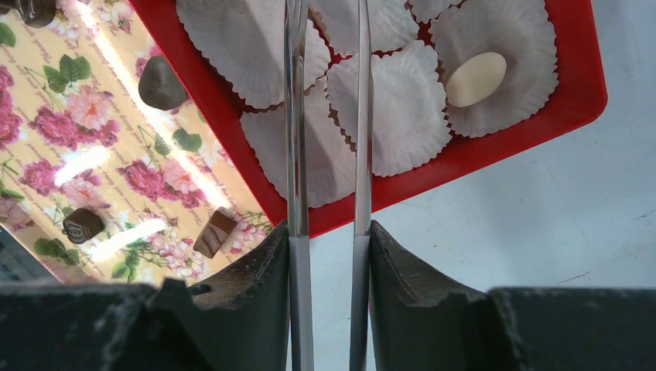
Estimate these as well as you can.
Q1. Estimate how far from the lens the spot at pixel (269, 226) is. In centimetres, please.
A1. 27.9 centimetres, roughly.

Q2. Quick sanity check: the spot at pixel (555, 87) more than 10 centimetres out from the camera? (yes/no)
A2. Yes.

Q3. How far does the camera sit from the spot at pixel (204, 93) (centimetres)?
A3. 19.7 centimetres, roughly.

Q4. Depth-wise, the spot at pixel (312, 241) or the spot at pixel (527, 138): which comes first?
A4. The spot at pixel (527, 138), it seems.

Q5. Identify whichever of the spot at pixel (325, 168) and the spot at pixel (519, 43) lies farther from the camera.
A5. The spot at pixel (325, 168), by depth.

